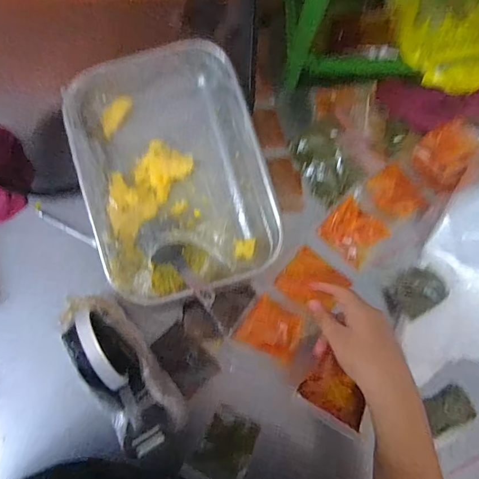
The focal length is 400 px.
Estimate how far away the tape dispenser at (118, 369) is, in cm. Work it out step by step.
Opposite edges: (79, 296), (164, 442)
Real size ~ 18.8 cm
Size in the image = sqrt((164 - 79)**2 + (442 - 296)**2) = 169 px
Distance from the camera = focal length * real size / size in the image = 400 * 18.8 / 169 = 44.5 cm
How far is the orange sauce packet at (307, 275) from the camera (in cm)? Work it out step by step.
Opposite edges: (285, 265), (333, 304)
Real size ~ 7.8 cm
Size in the image = sqrt((333 - 285)**2 + (304 - 265)**2) = 62 px
Distance from the camera = focal length * real size / size in the image = 400 * 7.8 / 62 = 50.3 cm
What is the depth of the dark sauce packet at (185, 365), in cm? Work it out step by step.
Opposite edges: (161, 335), (206, 383)
Real size ~ 8.1 cm
Size in the image = sqrt((206 - 161)**2 + (383 - 335)**2) = 66 px
Distance from the camera = focal length * real size / size in the image = 400 * 8.1 / 66 = 49.1 cm
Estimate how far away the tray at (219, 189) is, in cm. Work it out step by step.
Opposite edges: (149, 49), (214, 287)
Real size ~ 30.6 cm
Size in the image = sqrt((214 - 149)**2 + (287 - 49)**2) = 247 px
Distance from the camera = focal length * real size / size in the image = 400 * 30.6 / 247 = 49.6 cm
